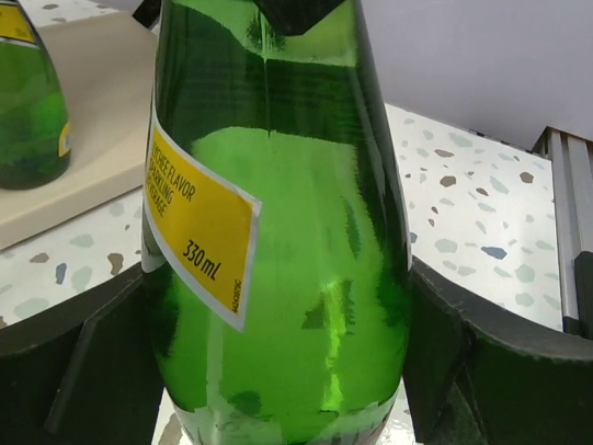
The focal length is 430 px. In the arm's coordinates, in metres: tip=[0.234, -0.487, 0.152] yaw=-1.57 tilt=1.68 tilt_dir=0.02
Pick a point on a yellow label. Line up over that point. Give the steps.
Yellow label: pixel (204, 220)
Where the gripper would land: (261, 409)
Gap right in the image ≈ -0.019 m
Gap up in the image ≈ -0.043 m (measured parallel to the ground, though from here the point appears above the landing spot)
Image right, in the arm's axes = (cos(yaw), sin(yaw)) = (cos(-1.57), sin(-1.57)) = (0.001, -1.000)
Image up, in the arm's axes = (-sin(yaw), cos(yaw)) = (1.000, 0.001)
Move = gap right * image right + gap up * image up = -0.019 * (0.001, -1.000) + (-0.043) * (1.000, 0.001) = (-0.043, 0.019) m
Target = tip + move = (0.234, -0.487) + (-0.043, 0.019) = (0.191, -0.468) m
Length of the move = sqrt((-0.043)^2 + 0.019^2) = 0.047 m
Lined up before moving (within 0.02 m)? 0.047 >= 0.02, so no
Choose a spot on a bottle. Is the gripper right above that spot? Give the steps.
Bottle: pixel (9, 107)
Where the gripper would land: (261, 409)
Gap right in the image ≈ -0.166 m
Gap up in the image ≈ 0.126 m
Image right, in the arm's axes = (cos(yaw), sin(yaw)) = (cos(-1.57), sin(-1.57)) = (0.001, -1.000)
Image up, in the arm's axes = (-sin(yaw), cos(yaw)) = (1.000, 0.001)
Move = gap right * image right + gap up * image up = -0.166 * (0.001, -1.000) + 0.126 * (1.000, 0.001) = (0.126, 0.166) m
Target = tip + move = (0.234, -0.487) + (0.126, 0.166) = (0.360, -0.321) m
Length of the move = sqrt(0.126^2 + 0.166^2) = 0.208 m
Lined up (within 0.02 m)? 0.208 >= 0.02, so no
